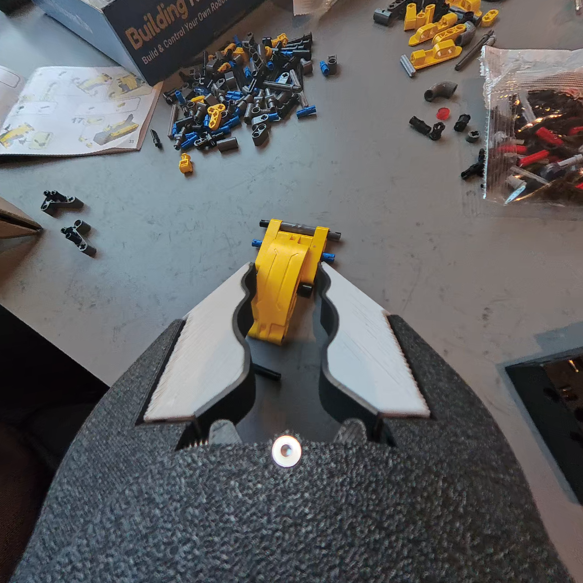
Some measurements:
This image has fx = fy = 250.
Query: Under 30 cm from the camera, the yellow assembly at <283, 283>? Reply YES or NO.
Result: YES
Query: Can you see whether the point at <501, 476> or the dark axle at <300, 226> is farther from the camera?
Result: dark axle at <300, 226>
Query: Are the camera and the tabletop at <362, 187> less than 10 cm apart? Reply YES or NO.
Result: NO
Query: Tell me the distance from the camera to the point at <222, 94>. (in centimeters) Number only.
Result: 21.7
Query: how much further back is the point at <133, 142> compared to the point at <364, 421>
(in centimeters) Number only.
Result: 16.1
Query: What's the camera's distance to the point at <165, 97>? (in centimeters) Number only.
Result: 23.4
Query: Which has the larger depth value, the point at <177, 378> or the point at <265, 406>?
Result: point at <265, 406>
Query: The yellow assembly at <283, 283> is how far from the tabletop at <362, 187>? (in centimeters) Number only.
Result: 9.2
